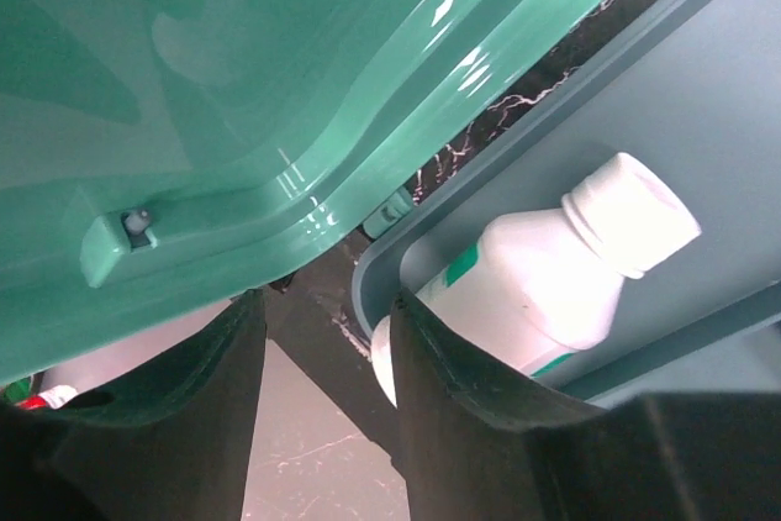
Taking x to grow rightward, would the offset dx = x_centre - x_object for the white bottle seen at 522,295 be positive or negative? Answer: negative
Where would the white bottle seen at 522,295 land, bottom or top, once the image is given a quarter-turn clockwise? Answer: bottom
